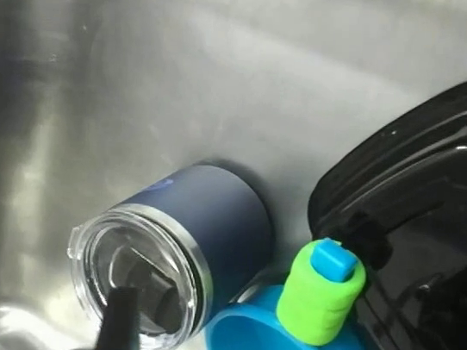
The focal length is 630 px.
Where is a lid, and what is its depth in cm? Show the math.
Position in the image: (126, 253)
Opposite edges: (100, 214), (172, 348)
Span in pixels = sqrt((172 - 100)^2 + (348 - 214)^2) = 152 px
True span: about 8.5 cm
Distance from the camera = focal length * true span / span in pixels = 630 * 8.5 / 152 = 35.2 cm
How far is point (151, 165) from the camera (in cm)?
44.9
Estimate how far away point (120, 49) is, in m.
0.427
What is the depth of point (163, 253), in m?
0.337
